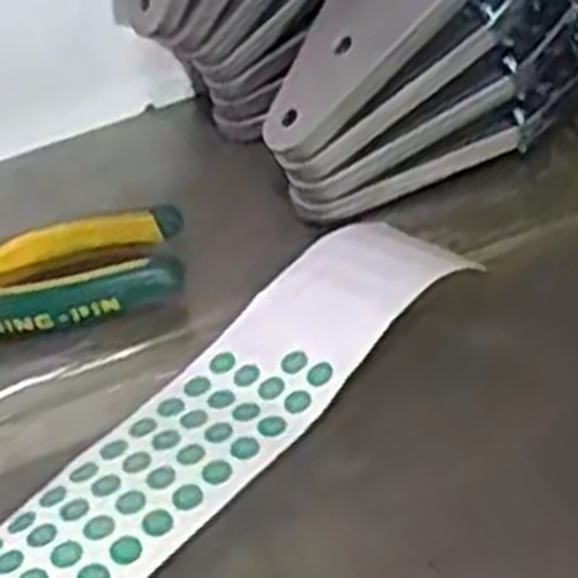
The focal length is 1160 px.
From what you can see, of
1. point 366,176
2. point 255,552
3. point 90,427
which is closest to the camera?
point 255,552

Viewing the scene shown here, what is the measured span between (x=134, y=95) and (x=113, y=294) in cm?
16.4

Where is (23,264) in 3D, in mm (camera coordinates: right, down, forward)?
(-108, -10, 478)

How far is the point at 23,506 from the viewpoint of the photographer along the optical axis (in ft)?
1.29

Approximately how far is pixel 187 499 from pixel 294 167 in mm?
155

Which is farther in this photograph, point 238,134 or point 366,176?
point 238,134

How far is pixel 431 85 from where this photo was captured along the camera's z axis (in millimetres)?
464

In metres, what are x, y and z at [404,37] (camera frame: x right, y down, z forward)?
(0.045, -0.098, 0.447)

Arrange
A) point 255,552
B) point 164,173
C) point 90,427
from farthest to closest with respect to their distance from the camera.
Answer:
point 164,173 → point 90,427 → point 255,552

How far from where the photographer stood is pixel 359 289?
1.433 feet

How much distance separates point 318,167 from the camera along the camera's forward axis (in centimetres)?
47.4

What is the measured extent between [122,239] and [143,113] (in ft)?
0.40

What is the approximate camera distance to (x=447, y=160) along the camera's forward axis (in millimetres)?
492

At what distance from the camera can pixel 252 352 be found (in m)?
0.43

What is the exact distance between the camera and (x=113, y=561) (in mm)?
367

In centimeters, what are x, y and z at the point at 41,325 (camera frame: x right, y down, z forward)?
(-9.6, 1.4, 45.5)

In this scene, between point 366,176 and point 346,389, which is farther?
point 366,176

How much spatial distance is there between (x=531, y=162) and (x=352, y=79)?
0.324 feet

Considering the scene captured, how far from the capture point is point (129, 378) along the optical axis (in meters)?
0.43

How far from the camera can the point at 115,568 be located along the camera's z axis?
366 mm

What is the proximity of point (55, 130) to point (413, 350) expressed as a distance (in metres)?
0.24

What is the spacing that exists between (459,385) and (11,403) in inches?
6.47

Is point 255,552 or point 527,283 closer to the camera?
point 255,552
